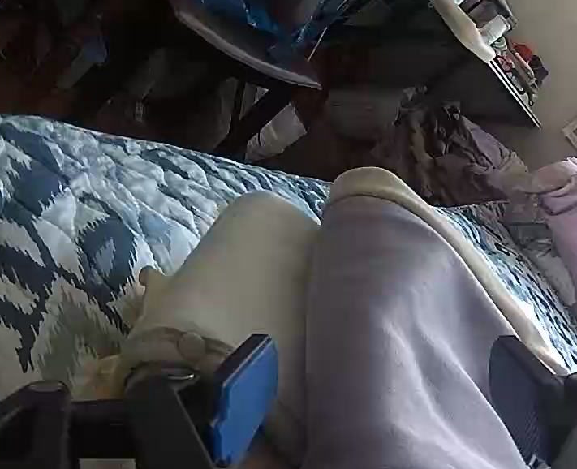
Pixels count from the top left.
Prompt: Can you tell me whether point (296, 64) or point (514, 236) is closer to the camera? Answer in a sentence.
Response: Point (296, 64) is closer.

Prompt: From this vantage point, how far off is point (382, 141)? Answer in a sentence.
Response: The depth is 1.48 metres.

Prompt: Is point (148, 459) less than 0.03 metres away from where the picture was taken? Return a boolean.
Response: False

